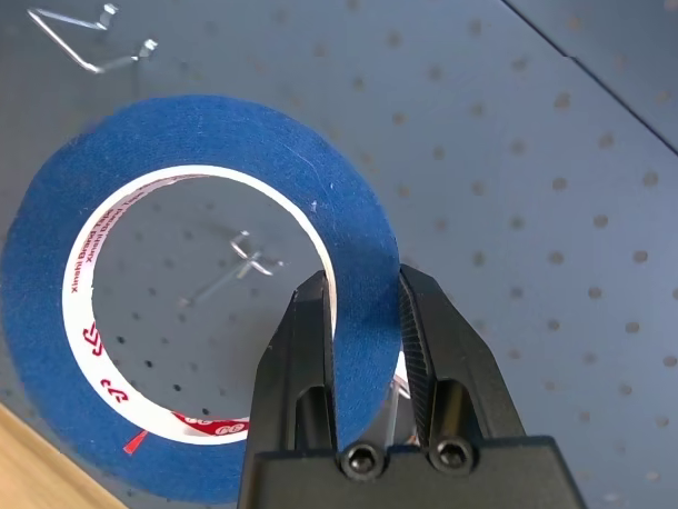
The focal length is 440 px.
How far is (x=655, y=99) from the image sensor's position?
0.191 metres

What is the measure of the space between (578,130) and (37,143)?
0.321 metres

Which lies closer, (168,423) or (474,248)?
(168,423)

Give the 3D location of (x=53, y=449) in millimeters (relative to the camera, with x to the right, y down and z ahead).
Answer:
(-221, 151, 334)

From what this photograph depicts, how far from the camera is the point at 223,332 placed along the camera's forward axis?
0.981 ft

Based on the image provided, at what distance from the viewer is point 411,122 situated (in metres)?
0.218

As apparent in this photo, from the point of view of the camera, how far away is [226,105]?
0.119 metres

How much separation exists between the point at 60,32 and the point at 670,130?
0.323m

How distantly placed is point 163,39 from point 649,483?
37.0 centimetres

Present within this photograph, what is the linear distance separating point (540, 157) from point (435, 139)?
0.167 ft

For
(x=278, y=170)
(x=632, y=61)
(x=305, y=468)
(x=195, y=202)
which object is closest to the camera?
(x=305, y=468)

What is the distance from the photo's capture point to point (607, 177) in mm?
205

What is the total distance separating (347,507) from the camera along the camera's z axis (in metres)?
0.060

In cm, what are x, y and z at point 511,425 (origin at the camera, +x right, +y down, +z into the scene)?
(3.0, 3.0, 7.6)

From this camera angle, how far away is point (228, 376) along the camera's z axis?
314 millimetres

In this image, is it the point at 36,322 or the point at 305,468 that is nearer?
the point at 305,468

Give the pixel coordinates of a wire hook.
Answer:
(252, 260)

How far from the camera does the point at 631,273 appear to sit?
214 mm
